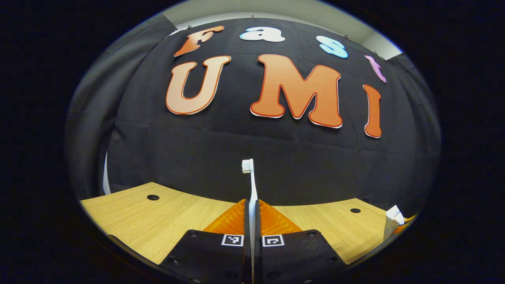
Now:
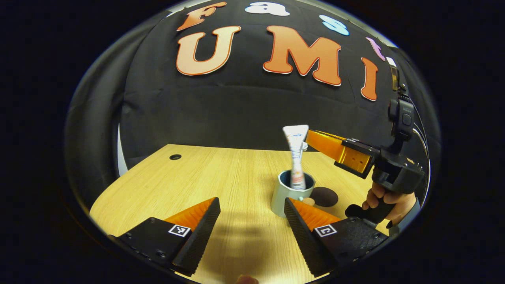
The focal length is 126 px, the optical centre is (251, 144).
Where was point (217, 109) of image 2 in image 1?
[199, 155]
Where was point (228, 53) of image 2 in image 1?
[214, 90]
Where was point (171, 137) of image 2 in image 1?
[154, 176]
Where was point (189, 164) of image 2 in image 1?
[163, 208]
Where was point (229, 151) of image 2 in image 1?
[210, 202]
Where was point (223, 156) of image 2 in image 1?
[200, 208]
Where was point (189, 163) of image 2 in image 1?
[164, 207]
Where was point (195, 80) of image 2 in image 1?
[180, 120]
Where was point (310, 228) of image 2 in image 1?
on the gripper
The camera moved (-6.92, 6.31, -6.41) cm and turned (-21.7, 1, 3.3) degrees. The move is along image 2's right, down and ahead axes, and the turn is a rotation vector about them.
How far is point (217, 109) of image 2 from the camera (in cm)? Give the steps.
Match in image 1: (199, 155)
Lens distortion: too large to triangulate
Estimated depth ≈ 52.8 cm
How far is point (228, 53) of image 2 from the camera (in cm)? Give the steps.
Match in image 1: (214, 90)
Lens distortion: too large to triangulate
Estimated depth ≈ 39.4 cm
